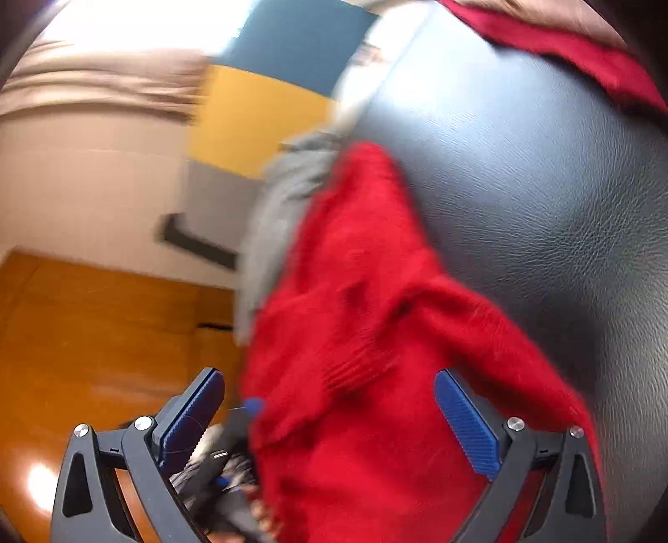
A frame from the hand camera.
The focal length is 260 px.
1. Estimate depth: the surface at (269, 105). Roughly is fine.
I'd estimate 66 centimeters.
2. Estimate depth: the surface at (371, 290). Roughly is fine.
I'd estimate 18 centimeters.
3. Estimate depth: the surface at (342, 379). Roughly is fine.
I'd estimate 18 centimeters.
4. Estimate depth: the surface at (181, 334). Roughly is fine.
I'd estimate 125 centimeters.
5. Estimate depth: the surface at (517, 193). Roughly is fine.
I'd estimate 10 centimeters.
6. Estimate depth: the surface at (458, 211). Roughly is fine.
I'd estimate 15 centimeters.
